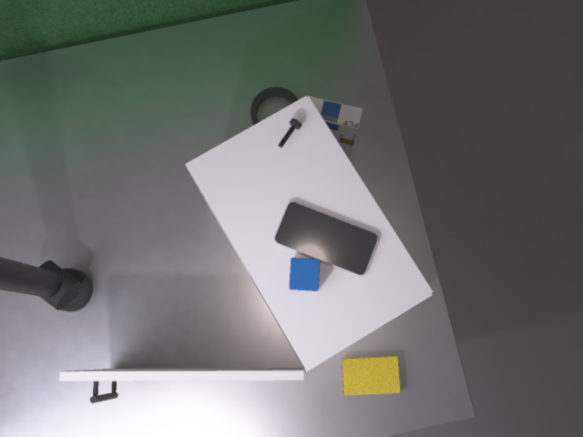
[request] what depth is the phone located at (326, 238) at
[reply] 1.021 m
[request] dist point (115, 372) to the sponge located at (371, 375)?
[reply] 0.471 m
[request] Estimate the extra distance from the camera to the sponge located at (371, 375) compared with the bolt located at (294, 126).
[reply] 0.189 m
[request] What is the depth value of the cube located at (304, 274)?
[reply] 0.977 m
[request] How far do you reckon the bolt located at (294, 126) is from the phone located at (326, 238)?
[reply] 0.179 m
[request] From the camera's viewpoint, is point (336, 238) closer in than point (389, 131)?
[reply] yes
